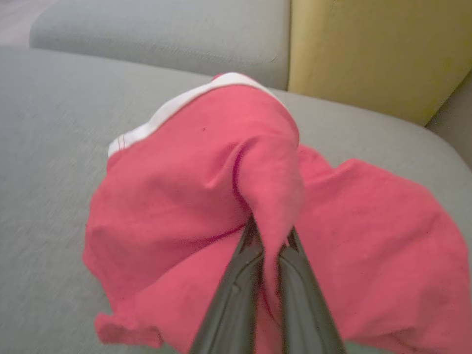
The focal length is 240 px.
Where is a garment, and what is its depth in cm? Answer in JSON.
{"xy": [212, 165], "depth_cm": 10.0}
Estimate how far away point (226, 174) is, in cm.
9.5
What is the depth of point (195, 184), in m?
0.10
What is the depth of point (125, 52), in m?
0.47
